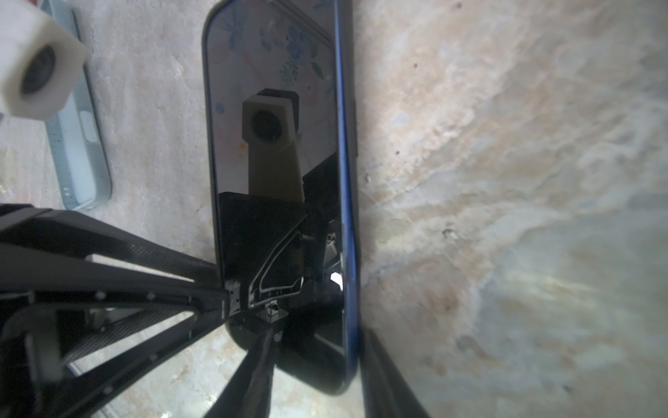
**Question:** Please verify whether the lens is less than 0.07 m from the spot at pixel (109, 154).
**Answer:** No

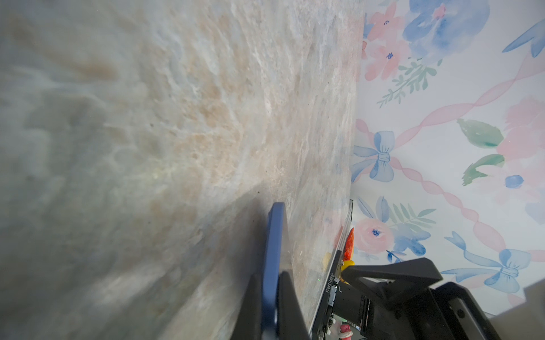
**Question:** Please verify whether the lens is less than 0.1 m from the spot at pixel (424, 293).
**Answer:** No

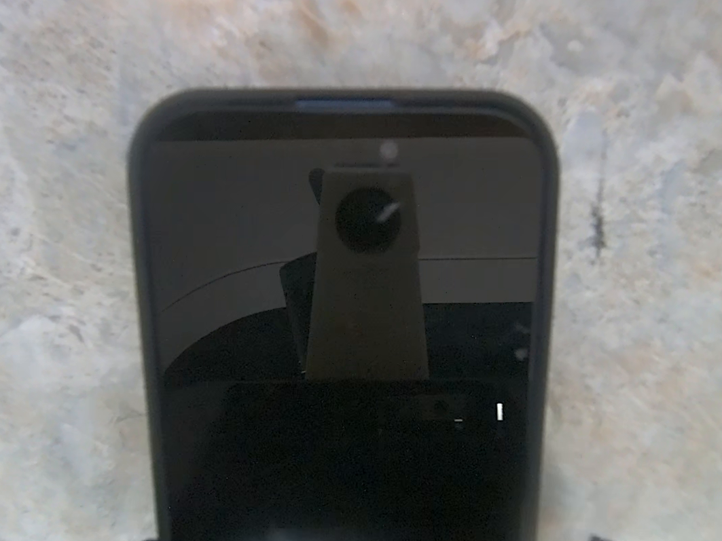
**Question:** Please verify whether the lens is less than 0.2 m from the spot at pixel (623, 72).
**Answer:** Yes

